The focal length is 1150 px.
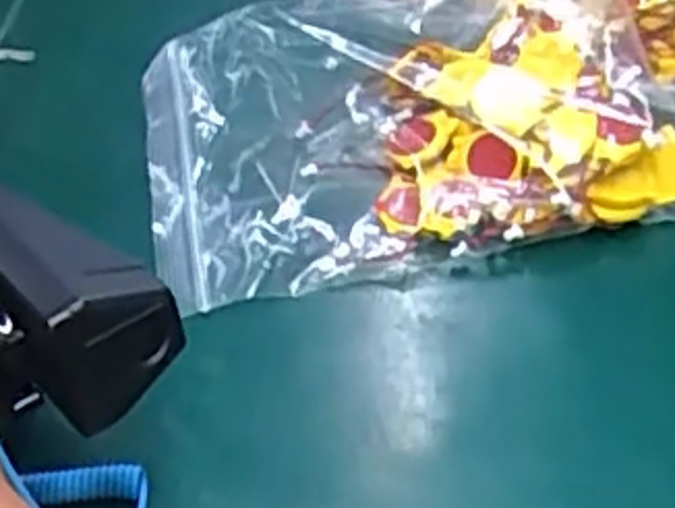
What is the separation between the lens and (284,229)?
35.2 cm

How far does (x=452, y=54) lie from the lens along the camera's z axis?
37.9 centimetres

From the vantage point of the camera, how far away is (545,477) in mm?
300

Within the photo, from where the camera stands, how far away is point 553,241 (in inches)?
13.96

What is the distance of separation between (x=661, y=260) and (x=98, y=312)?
19.2 cm

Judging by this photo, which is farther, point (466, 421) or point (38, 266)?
point (466, 421)

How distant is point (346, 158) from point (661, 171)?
3.80 inches

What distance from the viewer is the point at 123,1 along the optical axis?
17.60 inches

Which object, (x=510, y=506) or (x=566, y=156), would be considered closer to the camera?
(x=510, y=506)

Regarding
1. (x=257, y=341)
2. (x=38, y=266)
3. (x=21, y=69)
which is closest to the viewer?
(x=38, y=266)

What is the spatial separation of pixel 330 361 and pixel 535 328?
2.36 inches

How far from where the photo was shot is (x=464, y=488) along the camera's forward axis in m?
0.298

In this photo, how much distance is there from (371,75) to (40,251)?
0.553 ft

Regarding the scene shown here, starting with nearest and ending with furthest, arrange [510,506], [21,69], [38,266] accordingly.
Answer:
[38,266]
[510,506]
[21,69]

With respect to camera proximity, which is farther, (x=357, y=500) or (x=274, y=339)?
(x=274, y=339)

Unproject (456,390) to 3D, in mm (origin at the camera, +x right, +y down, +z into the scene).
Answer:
(33, 38, 324)

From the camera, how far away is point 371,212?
0.364 meters

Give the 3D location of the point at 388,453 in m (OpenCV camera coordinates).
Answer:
(0.013, 0.052, 0.308)

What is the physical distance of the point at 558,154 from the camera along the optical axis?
0.350m

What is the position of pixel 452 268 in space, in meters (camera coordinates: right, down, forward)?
(0.034, 0.004, 0.352)

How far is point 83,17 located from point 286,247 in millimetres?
152

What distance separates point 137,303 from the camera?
23.6cm

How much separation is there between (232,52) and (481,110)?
9.1 centimetres
